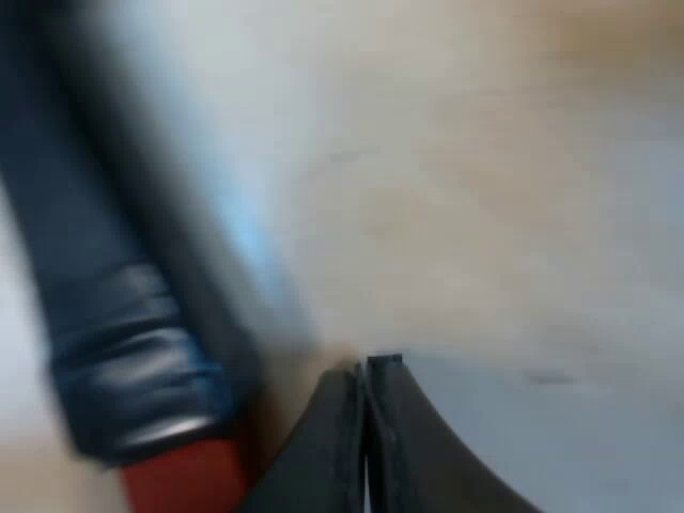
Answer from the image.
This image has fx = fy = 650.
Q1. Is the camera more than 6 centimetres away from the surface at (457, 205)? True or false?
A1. True.

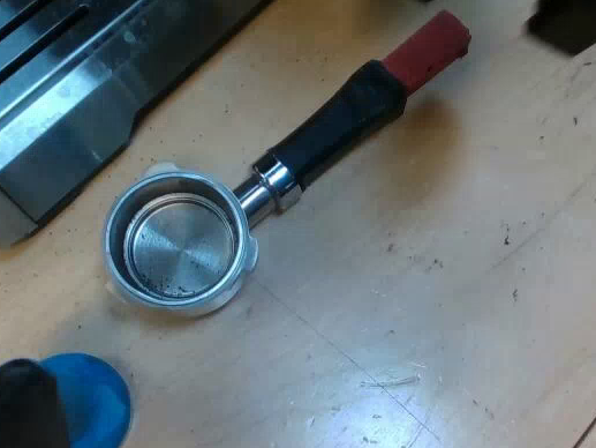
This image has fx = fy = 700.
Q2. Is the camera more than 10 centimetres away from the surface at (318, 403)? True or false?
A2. True.

